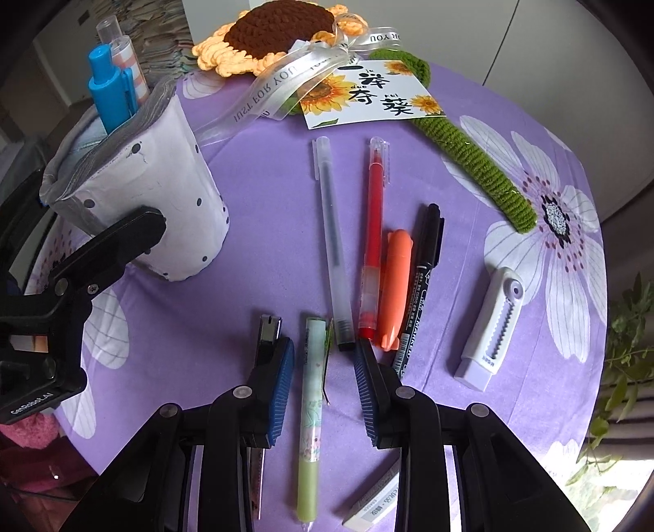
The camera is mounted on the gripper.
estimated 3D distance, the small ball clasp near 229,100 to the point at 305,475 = small ball clasp not found
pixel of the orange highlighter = 396,286
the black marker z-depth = 128 millimetres
